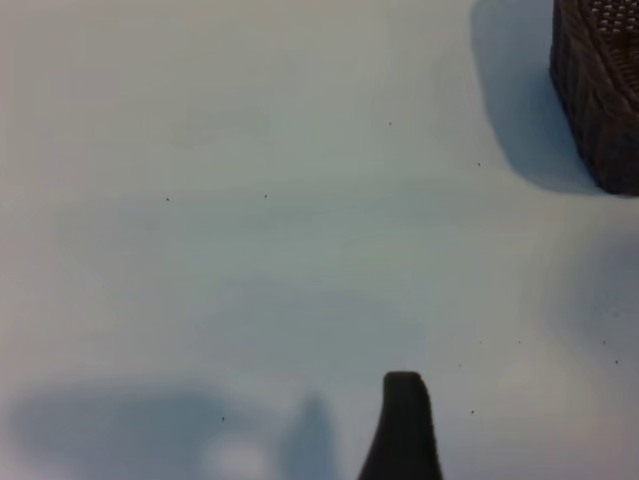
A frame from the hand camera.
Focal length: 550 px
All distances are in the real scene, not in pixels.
Question: Between the point at (507, 252) and the point at (536, 172), how far is it?
Answer: About 4.3 centimeters

Question: Estimate depth: the point at (362, 93).
Answer: About 25.2 centimeters

Question: In this photo, does the point at (65, 341) lie less than 8 centimeters from the point the shot was taken from? Reply YES or NO.
Answer: NO

Question: Is the distance from the camera to the point at (364, 299) smaller than the distance from the camera to the point at (104, 94)? Reply YES or NO.
Answer: YES

